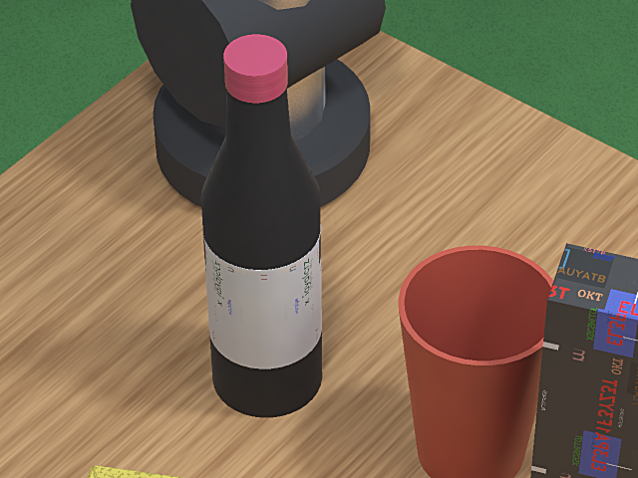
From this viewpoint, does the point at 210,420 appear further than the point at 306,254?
Yes

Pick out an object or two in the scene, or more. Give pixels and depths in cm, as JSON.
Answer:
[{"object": "bottle", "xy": [262, 244], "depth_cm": 111.7}]

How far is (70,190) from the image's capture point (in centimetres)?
133.6

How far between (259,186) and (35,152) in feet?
0.967

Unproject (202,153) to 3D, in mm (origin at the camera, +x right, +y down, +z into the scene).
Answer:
(-67, -49, 1306)

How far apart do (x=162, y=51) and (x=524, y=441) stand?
309mm

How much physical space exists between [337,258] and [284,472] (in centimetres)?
15.8

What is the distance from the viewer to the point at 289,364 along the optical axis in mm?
1186

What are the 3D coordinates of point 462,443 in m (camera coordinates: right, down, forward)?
(0.072, 0.103, 1.140)

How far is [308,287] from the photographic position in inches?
45.50

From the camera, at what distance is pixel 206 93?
126.4 cm

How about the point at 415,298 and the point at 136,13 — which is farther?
the point at 136,13

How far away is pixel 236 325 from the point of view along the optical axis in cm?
116.4

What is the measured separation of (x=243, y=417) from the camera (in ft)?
3.978

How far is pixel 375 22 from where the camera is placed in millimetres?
1284

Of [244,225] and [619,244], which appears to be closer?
[244,225]

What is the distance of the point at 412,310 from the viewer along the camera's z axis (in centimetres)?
113.6

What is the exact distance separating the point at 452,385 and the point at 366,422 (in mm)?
116
